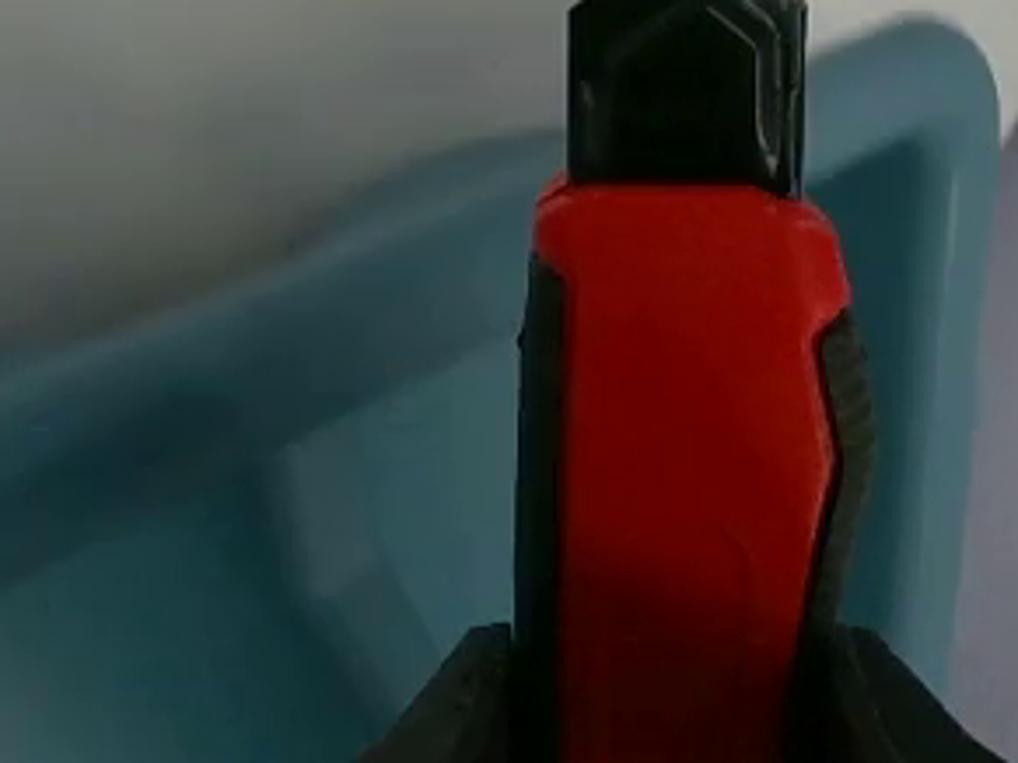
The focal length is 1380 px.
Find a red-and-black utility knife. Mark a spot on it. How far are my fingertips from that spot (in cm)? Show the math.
Where the fingertips would meet: at (663, 657), depth ≈ 14.9 cm
Red-and-black utility knife: at (690, 411), depth ≈ 12.2 cm
Ahead = object depth − fingertip depth = 12.2 − 14.9 = -2.7 cm
Right of the fingertips ≈ 0.3 cm
Down from the fingertips ≈ -2.6 cm
Straight-line distance = √(ahead² + right² + down²) = √((-2.7)² + 0.3² + (-2.6)²) = 3.8 cm
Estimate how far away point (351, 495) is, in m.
0.234
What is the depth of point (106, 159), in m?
0.233
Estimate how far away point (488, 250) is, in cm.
19.0
